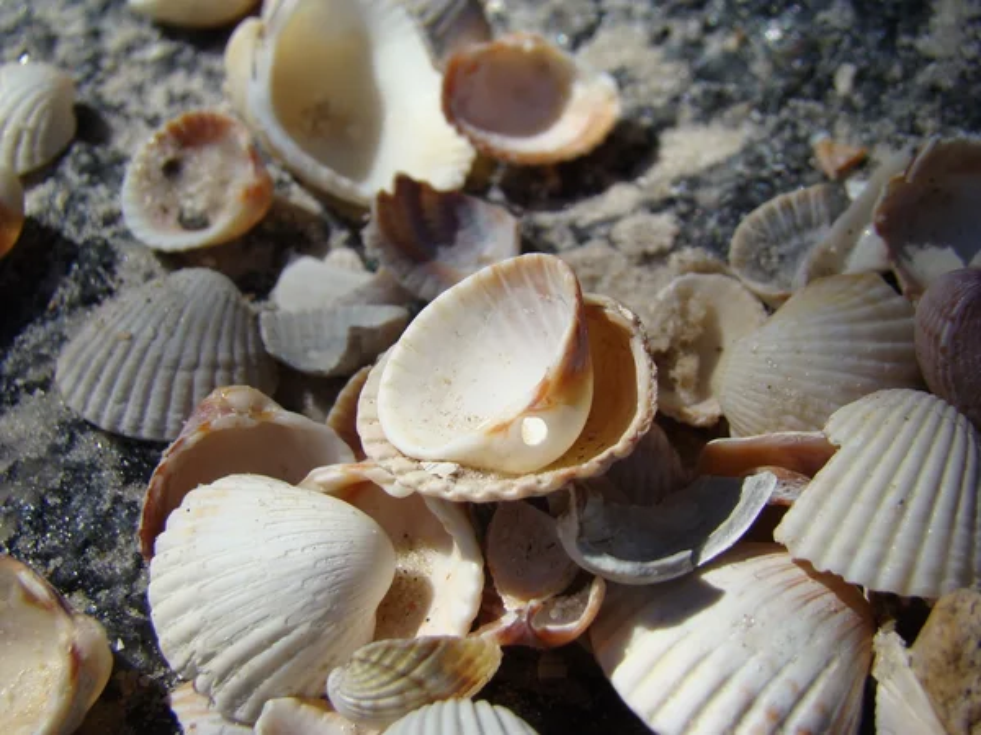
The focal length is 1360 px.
1. From this vantage point, how far off is the white seashell near (264, 590)?
A) 5.5 centimeters
B) 11.6 centimeters
B
2. How wide do my fingers need to spread to hold the white seashell near (264, 590)?
A) 2.1 centimeters
B) 4.1 centimeters
A
3. What is the longest dimension of the seashell near (587, 448)?
A) 0.5 centimeters
B) 0.9 centimeters
C) 2.6 centimeters
D) 1.5 centimeters
C
